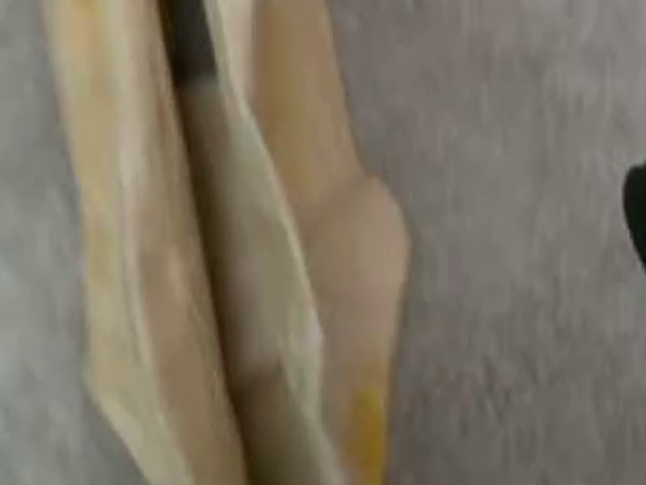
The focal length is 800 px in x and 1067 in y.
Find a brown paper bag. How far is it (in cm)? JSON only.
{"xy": [248, 253], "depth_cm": 16.1}
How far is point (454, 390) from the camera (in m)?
0.195
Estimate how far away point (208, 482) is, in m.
0.155
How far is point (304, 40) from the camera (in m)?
0.175
